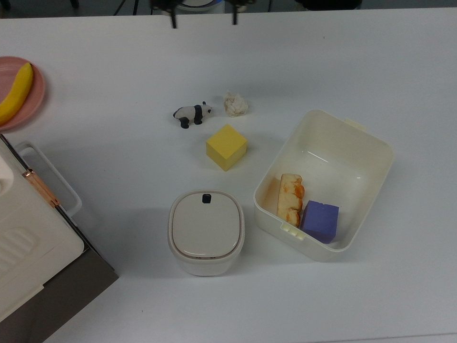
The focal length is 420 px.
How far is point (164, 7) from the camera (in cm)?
61.2
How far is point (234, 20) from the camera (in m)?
0.644
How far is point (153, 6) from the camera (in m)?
0.605
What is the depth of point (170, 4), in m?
0.604
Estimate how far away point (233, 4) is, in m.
0.612
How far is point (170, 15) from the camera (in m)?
0.633
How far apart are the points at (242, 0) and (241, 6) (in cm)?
0.9
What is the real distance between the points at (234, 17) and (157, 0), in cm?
11.7
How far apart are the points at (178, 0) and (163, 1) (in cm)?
3.0
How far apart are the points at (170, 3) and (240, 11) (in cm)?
10.5
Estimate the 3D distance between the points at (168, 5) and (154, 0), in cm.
2.2
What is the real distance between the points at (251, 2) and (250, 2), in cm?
0.2
